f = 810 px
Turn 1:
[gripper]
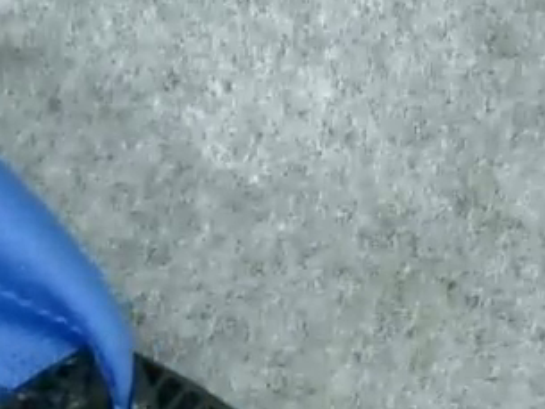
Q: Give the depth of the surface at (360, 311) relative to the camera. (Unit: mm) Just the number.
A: 175
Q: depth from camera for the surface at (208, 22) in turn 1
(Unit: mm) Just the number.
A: 168
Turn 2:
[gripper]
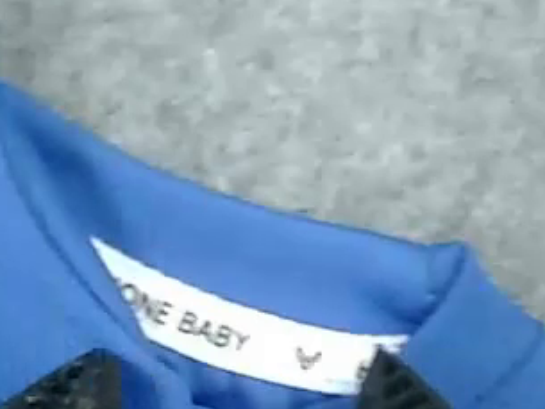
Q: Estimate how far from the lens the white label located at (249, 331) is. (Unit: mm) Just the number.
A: 135
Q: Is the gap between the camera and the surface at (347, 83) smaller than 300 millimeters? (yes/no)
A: Yes.
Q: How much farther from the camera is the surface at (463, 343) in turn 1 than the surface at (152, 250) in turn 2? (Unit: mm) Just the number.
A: 52
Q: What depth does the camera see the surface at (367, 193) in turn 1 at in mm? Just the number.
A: 178
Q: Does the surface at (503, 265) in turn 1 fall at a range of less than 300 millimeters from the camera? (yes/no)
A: Yes.
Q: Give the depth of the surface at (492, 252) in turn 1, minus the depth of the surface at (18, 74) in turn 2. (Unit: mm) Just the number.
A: 62
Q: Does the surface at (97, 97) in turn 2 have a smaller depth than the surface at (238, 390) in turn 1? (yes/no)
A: Yes.
